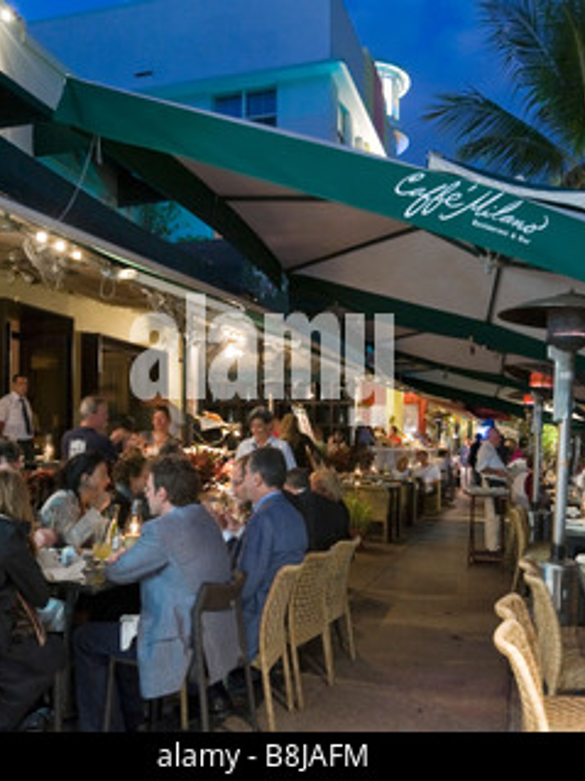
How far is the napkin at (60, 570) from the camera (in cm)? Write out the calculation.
Opposite edges: (41, 569), (86, 566)
Real size ≈ 24.1 cm
Apparent size = √((86 − 41)² + (569 − 566)²) = 45 px
Focal length ≈ 840 px
Depth = focal length × real size ÷ apparent size = 840 × 24.1 ÷ 45 = 449.9 cm
